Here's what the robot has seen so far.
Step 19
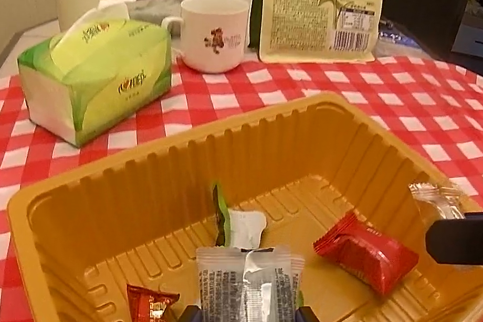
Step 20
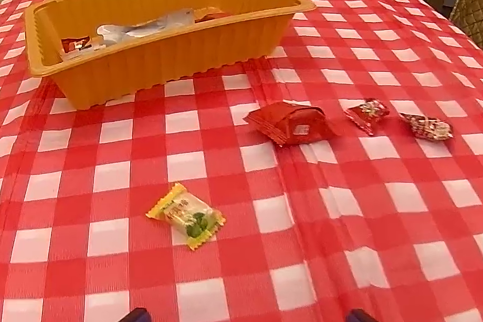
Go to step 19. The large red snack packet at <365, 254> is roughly thirty-five millimetres across.
